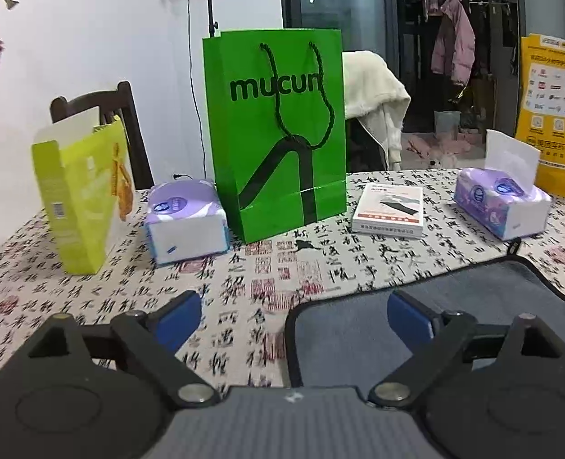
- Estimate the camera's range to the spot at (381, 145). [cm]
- About 130.0 cm.
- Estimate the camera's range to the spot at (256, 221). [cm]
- About 43.7 cm.
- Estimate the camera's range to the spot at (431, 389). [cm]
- About 6.1 cm.
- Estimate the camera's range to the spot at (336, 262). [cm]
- About 39.2 cm.
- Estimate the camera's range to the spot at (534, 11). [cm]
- About 146.5 cm.
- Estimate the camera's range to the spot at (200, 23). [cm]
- About 138.2 cm.
